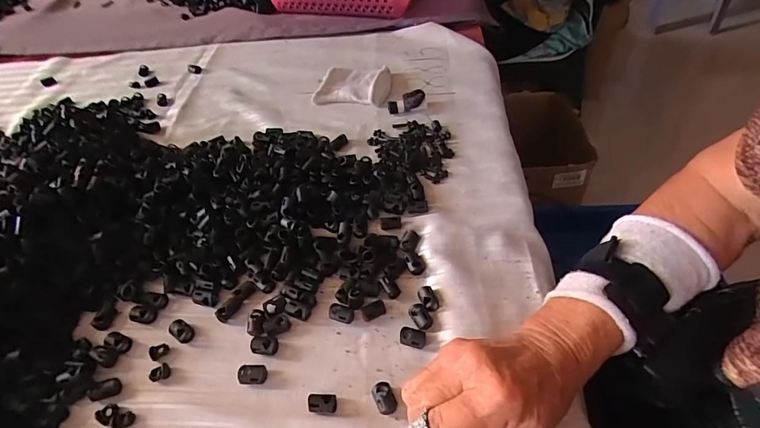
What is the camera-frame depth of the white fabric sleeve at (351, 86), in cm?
53.4
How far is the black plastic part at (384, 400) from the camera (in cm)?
28.8
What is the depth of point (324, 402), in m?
0.283
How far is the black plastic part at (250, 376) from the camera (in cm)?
30.7
